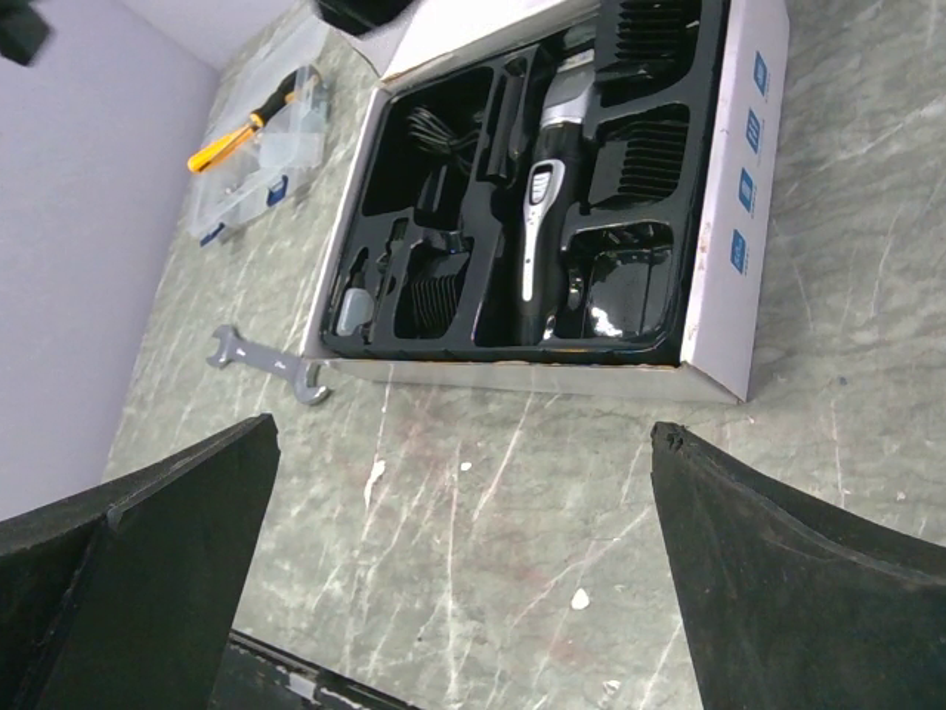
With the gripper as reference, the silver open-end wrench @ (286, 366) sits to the left.
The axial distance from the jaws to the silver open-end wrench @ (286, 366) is 26.0cm.
